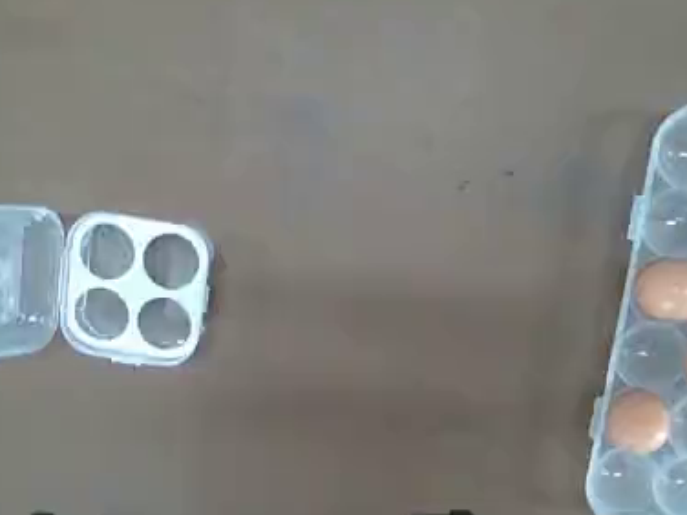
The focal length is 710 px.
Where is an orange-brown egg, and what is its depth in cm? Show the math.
Pixel: (636, 417)
Endpoints: (636, 389), (636, 451)
Apparent size = 451 − 389 = 62 px
Real size ≈ 4.3 cm
Distance = focal length × real size ÷ apparent size = 710 × 4.3 ÷ 62 = 49.2 cm
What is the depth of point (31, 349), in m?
0.49
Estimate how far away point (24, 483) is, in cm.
57.2
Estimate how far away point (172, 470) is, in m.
0.56
